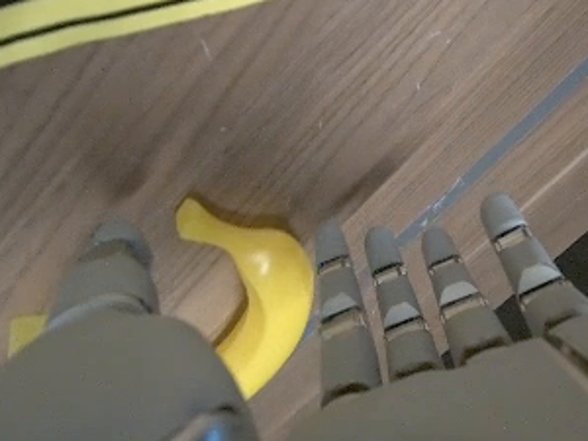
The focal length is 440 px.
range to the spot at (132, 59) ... 15.3 centimetres
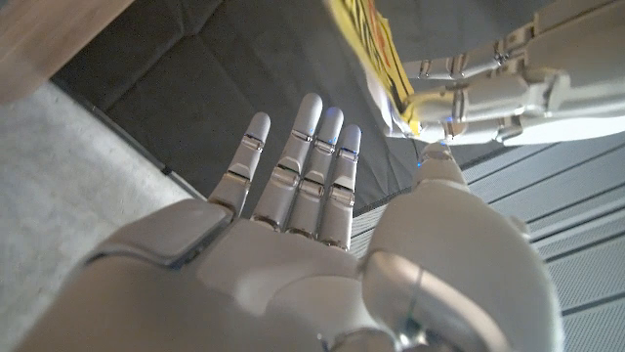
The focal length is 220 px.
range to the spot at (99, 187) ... 60.1 centimetres
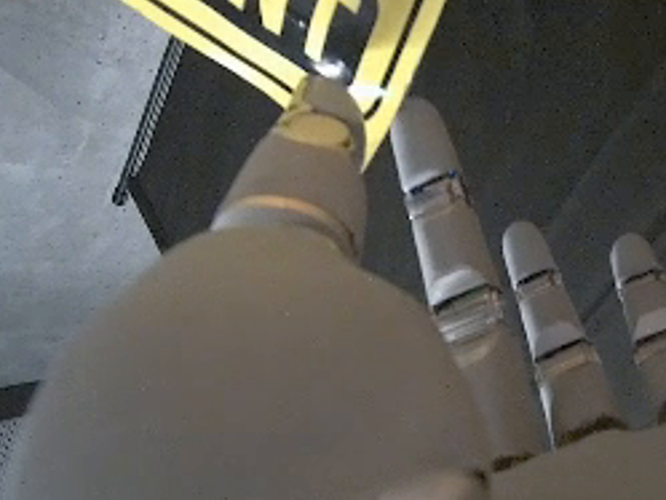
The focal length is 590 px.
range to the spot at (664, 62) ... 45.7 centimetres
